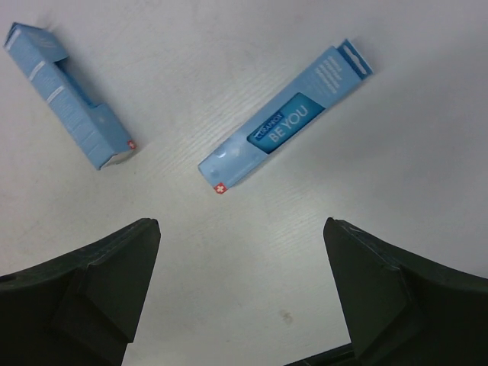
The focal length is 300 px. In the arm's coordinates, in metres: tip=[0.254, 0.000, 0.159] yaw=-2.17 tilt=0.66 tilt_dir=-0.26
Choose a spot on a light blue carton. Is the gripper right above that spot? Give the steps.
Light blue carton: pixel (341, 69)
Where the gripper would land: (278, 161)
Error right in the image ≈ 0.051 m
Error up in the image ≈ 0.083 m
Image right, in the arm's axes = (cos(yaw), sin(yaw)) = (cos(-2.17), sin(-2.17)) = (-0.564, -0.826)
Image up, in the arm's axes = (-sin(yaw), cos(yaw)) = (0.826, -0.564)
Move = error right × image right + error up × image up = 0.051 × (-0.564, -0.826) + 0.083 × (0.826, -0.564) = (0.040, -0.089) m
Target = tip + move = (0.254, 0.000) + (0.040, -0.089) = (0.294, -0.089) m
Distance to move = √(0.040² + (-0.089)²) = 0.098 m
Lined up (within 0.02 m)? 0.098 ≥ 0.02, so no
